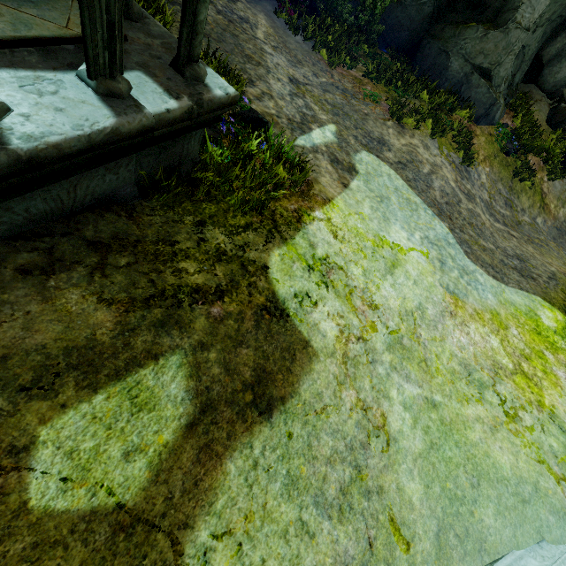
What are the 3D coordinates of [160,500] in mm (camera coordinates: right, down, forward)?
(-705, 1250, 1629)

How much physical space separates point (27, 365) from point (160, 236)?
1203mm

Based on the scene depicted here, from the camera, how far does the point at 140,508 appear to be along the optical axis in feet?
5.13

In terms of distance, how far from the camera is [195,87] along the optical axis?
211 cm

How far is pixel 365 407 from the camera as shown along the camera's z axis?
2.64m

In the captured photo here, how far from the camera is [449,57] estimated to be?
27.6 ft

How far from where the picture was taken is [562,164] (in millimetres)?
10750

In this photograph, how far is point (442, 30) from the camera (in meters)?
8.66

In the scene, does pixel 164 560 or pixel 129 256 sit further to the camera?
pixel 129 256

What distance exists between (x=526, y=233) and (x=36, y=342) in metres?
11.3

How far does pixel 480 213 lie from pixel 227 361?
7.88 m

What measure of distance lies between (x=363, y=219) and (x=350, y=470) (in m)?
3.34

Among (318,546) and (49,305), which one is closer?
(49,305)

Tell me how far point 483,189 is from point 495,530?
8.73m

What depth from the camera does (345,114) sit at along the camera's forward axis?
656 centimetres

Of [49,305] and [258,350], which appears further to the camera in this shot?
[258,350]

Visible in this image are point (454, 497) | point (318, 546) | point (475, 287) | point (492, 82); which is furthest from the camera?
point (492, 82)

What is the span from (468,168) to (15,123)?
992 centimetres

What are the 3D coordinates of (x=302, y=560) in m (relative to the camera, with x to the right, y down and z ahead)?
(0.13, 1.80, 1.84)

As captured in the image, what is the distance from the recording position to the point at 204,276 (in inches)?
92.5

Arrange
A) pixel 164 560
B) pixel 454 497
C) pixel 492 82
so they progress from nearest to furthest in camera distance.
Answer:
pixel 164 560
pixel 454 497
pixel 492 82

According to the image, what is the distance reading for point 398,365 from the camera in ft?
10.2

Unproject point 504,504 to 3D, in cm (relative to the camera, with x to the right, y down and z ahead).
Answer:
(209, 209, 267)
